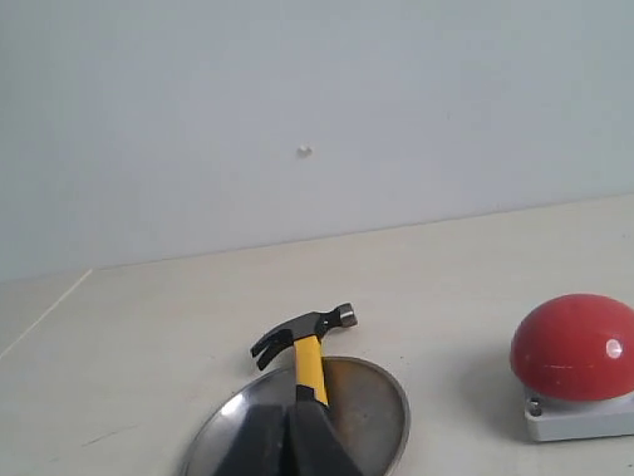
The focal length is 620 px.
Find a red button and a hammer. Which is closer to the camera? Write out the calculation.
Red button: pixel (583, 348), depth ≈ 38.3 cm
Hammer: pixel (303, 332), depth ≈ 60.1 cm
Depths: 38.3 < 60.1
Closer to the camera: red button
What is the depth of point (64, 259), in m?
1.08
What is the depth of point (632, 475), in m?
0.37
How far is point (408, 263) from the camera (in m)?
0.68
